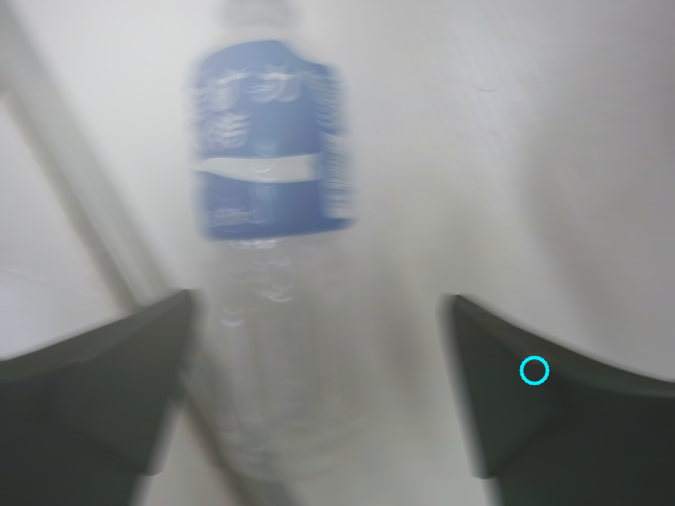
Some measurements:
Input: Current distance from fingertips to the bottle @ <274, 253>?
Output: about 1.0 inches
